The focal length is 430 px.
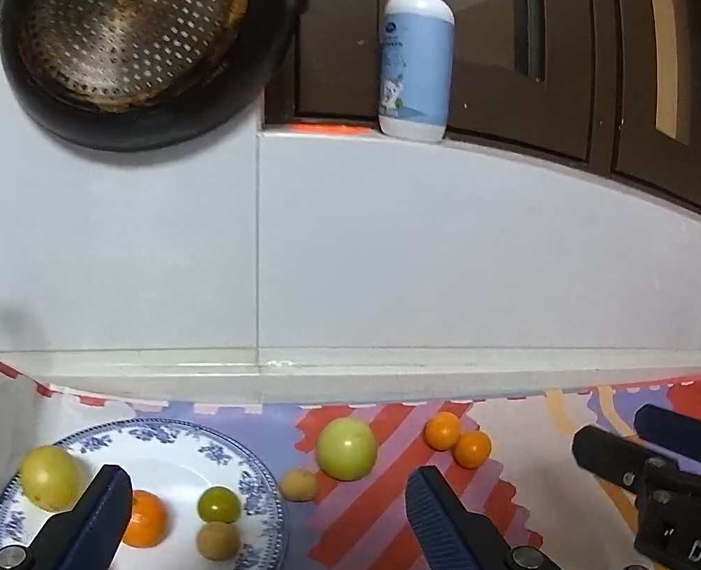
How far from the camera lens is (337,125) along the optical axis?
36.2 cm

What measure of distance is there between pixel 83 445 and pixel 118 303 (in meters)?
0.127

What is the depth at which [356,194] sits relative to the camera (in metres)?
0.341

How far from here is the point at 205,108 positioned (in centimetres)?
27.1

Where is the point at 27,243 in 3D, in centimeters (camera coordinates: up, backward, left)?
(4.8, -29.2, 26.9)

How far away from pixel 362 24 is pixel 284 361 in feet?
1.071

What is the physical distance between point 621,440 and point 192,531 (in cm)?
26.1

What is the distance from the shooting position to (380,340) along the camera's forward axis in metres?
0.395

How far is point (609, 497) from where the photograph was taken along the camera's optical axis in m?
0.311

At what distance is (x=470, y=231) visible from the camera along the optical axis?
1.221 ft

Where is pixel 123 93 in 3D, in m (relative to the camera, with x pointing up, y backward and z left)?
(0.136, -0.240, 0.142)

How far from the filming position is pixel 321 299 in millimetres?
369

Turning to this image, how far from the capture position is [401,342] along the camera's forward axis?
400 mm

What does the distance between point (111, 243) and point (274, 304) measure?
147 millimetres

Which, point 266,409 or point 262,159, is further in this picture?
point 266,409

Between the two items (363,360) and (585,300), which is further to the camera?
(585,300)

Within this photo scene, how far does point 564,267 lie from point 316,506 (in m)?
0.329

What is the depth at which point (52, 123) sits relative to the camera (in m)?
0.249

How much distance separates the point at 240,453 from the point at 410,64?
0.342m

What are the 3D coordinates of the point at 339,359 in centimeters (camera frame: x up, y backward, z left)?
(-6.8, -39.1, 1.0)

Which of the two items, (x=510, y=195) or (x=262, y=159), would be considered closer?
(x=262, y=159)

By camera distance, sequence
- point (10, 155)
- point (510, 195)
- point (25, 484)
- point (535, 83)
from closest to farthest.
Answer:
point (25, 484) < point (10, 155) < point (510, 195) < point (535, 83)

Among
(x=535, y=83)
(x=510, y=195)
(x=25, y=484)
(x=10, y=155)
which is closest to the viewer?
(x=25, y=484)
